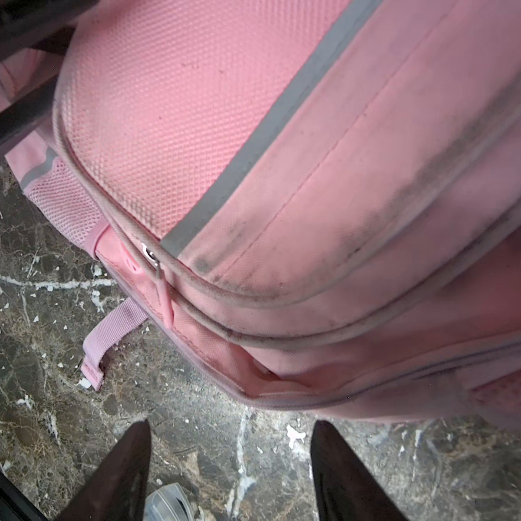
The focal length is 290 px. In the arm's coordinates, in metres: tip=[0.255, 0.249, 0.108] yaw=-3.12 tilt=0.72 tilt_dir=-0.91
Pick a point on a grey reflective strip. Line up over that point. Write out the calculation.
Grey reflective strip: pixel (351, 20)
Going straight down, the gripper lands at: (269, 396)
Gap right in the picture ≈ 0.042 m
Gap up in the picture ≈ 0.125 m
Picture right, in the arm's axes = (cos(yaw), sin(yaw)) = (cos(-3.12), sin(-3.12)) = (-1.000, -0.022)
Picture up, in the arm's axes = (-sin(yaw), cos(yaw)) = (0.022, -1.000)
Move = gap right · picture right + gap up · picture up = 0.042 · (-1.000, -0.022) + 0.125 · (0.022, -1.000) = (-0.039, -0.126) m
New position = tip + move = (0.255, 0.249) + (-0.039, -0.126) = (0.216, 0.123) m
Distance to move = √((-0.039)² + (-0.126)²) = 0.132 m
Lined up already (within 0.02 m)? 0.132 ≥ 0.02, so no
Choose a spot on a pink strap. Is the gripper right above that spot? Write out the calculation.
Pink strap: pixel (128, 315)
Going straight down, the gripper lands at: (269, 396)
Gap right in the picture ≈ -0.130 m
Gap up in the picture ≈ 0.029 m
Picture right, in the arm's axes = (cos(yaw), sin(yaw)) = (cos(-3.12), sin(-3.12)) = (-1.000, -0.022)
Picture up, in the arm's axes = (-sin(yaw), cos(yaw)) = (0.022, -1.000)
Move = gap right · picture right + gap up · picture up = -0.130 · (-1.000, -0.022) + 0.029 · (0.022, -1.000) = (0.131, -0.026) m
New position = tip + move = (0.255, 0.249) + (0.131, -0.026) = (0.386, 0.223) m
Distance to move = √(0.131² + (-0.026)²) = 0.134 m
Lined up (within 0.02 m)? 0.134 ≥ 0.02, so no
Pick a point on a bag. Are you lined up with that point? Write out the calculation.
Bag: pixel (348, 183)
Going straight down, the gripper lands at: (269, 396)
Gap right in the picture ≈ 0.039 m
Gap up in the picture ≈ 0.077 m
Picture right, in the arm's axes = (cos(yaw), sin(yaw)) = (cos(-3.12), sin(-3.12)) = (-1.000, -0.022)
Picture up, in the arm's axes = (-sin(yaw), cos(yaw)) = (0.022, -1.000)
Move = gap right · picture right + gap up · picture up = 0.039 · (-1.000, -0.022) + 0.077 · (0.022, -1.000) = (-0.037, -0.078) m
New position = tip + move = (0.255, 0.249) + (-0.037, -0.078) = (0.218, 0.171) m
Distance to move = √((-0.037)² + (-0.078)²) = 0.086 m
Lined up (within 0.02 m)? 0.086 ≥ 0.02, so no
